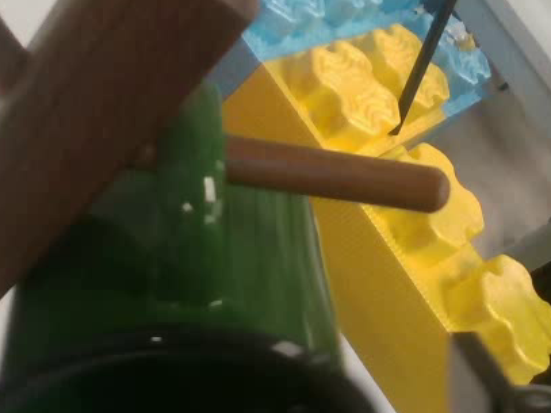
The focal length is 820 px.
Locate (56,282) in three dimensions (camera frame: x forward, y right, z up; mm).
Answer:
(159, -43, -15)

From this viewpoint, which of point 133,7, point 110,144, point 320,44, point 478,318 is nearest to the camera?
point 133,7

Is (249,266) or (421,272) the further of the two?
(421,272)

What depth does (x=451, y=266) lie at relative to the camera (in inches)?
34.63

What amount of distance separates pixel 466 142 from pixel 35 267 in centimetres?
205.9

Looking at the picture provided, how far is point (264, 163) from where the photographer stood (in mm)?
157

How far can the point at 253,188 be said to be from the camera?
159mm

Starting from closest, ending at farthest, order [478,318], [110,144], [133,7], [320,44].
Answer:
[133,7], [110,144], [478,318], [320,44]

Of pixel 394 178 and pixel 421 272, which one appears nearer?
pixel 394 178

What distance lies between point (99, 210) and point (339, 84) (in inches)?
28.87

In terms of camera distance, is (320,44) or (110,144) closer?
(110,144)

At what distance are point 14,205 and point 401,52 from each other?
0.91 metres

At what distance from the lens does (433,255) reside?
0.85 meters

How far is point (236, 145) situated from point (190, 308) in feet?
0.12

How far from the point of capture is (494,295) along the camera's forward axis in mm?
836

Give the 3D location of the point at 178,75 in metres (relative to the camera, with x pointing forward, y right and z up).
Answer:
(0.133, -0.016, 0.021)

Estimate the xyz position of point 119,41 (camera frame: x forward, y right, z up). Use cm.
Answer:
(12.9, -2.4, 2.6)

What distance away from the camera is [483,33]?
3.969 feet

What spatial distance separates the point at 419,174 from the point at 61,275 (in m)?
0.07

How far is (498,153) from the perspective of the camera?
2.24 meters

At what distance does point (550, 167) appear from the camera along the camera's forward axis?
2407 millimetres

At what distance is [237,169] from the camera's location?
0.514 feet

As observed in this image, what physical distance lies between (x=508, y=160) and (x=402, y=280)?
1520 mm
